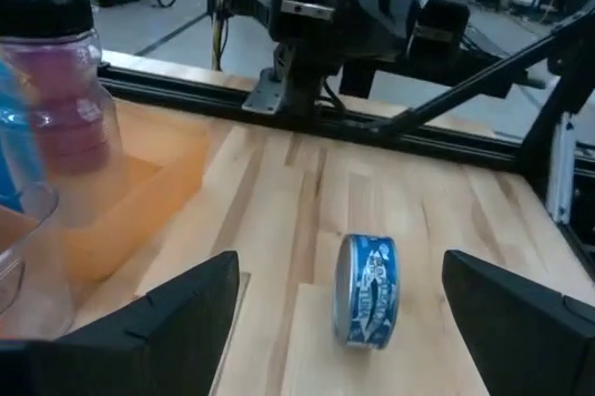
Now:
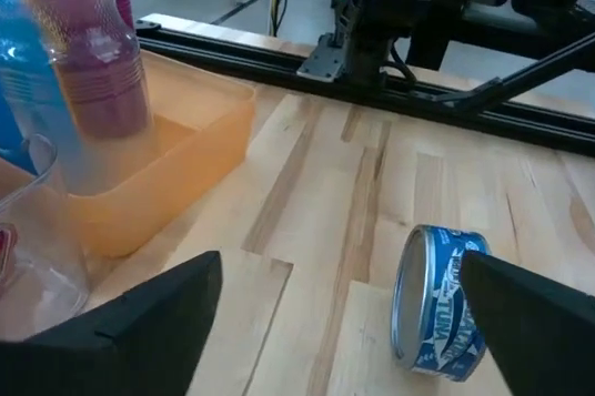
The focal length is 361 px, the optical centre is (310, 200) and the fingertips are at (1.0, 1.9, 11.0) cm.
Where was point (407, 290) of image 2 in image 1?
[341, 285]
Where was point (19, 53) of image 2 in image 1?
[18, 118]
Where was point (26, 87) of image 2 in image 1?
[21, 143]
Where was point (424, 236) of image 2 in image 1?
[350, 242]
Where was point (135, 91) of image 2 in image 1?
[111, 139]
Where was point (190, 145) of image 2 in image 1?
[157, 180]
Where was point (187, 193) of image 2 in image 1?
[154, 220]
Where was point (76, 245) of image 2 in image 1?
[65, 271]
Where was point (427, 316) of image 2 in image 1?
[353, 301]
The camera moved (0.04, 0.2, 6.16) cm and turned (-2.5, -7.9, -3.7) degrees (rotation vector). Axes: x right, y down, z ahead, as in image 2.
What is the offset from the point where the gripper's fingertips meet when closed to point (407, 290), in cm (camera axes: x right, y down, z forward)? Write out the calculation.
Same point in image 1: (341, 285)
Lens distortion: small
Corrected for the turn = (341, 285) rotated by (2.5, 7.9, 3.7) degrees = (386, 274)
Disparity in x = 386 − 407 = -21 px
Pixels from centre = 386 − 310 = 76 px
Depth = (focal length × move right − pixels from centre × move ahead) / disparity = (361 × 0.04 − 76 × 6.16) / (-21) = (14.44 − 468.16) / (-21) = -453.72 / (-21) = 21.6 cm
Right of the camera = (x − centre x) × depth / focal length = (407 − 310) × 21.6 / 361 = 5.8 cm
Down from the camera = (y − centre y) × depth / focal length = (290 − 200) × 21.6 / 361 = 5.4 cm
From the fingertips = (right, down, depth) − fingertips = (5.8, 5.4, 21.6) − (1.0, 1.9, 11.0) = (4.8, 3.5, 10.6) cm
Between the fingers? no
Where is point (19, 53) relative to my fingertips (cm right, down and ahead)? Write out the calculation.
Same point in image 1: (18, 118)
Lens distortion: small
Corrected for the turn = (18, 118) rotated by (2.5, 7.9, 3.7) degrees = (95, 94)
Disparity in x = 95 − 19 = 76 px
Pixels from centre = 95 − 310 = -215 px
Depth = (focal length × move right − pixels from centre × move ahead) / disparity = (361 × 0.04 − (-215) × 6.16) / 76 = (14.44 − (-1324.4)) / 76 = 1338.84 / 76 = 17.6 cm
Right of the camera ≈ -14.4 cm
Down from the camera ≈ -7.2 cm
From the fingertips = (right, down, depth) − fingertips = (-14.4, -7.2, 17.6) − (1.0, 1.9, 11.0) = (-15.4, -9.1, 6.6) cm
Between the fingers? no
